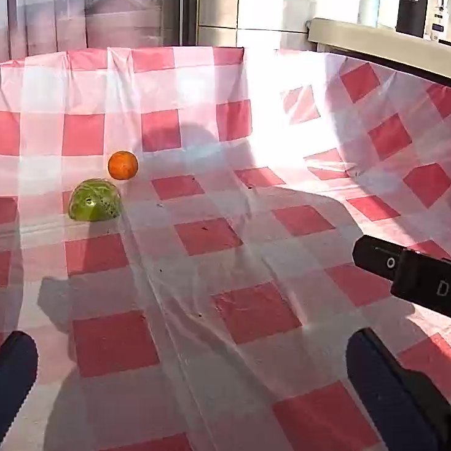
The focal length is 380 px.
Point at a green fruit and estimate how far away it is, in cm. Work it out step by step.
Pixel: (94, 200)
Edges: (70, 200), (120, 200)
Size in pixels = 120 - 70 = 50 px
True size ≈ 5.5 cm
Depth = focal length × true size / size in pixels = 380 × 5.5 / 50 = 41.8 cm
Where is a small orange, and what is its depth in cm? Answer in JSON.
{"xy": [121, 166], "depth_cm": 46.8}
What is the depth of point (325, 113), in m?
0.544
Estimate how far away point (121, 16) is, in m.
0.687
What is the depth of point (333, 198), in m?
0.459
